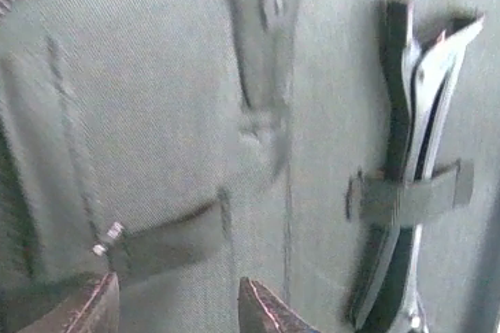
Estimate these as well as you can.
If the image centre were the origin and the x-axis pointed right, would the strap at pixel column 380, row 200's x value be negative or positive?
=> positive
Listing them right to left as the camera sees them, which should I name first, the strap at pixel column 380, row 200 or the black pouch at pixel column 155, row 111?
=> the strap
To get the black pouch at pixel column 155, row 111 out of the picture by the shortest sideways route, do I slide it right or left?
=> left
